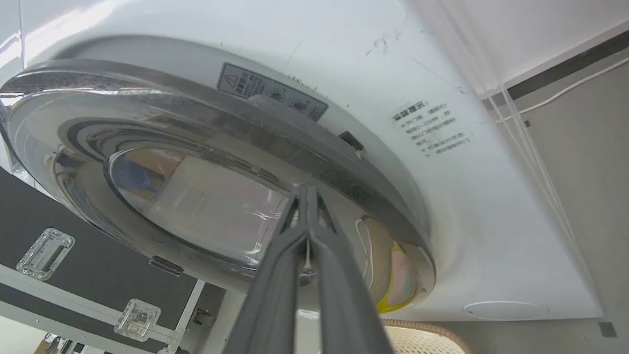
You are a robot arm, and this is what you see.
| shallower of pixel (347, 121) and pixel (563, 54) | Pixel (347, 121) |
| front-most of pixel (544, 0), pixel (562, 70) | Pixel (544, 0) |
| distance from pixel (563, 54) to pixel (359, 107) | 27.9 inches |
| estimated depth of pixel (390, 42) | 5.2 inches |
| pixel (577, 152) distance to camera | 21.0 inches |
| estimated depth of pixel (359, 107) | 6.5 inches |
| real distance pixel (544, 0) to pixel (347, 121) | 25.3 inches |
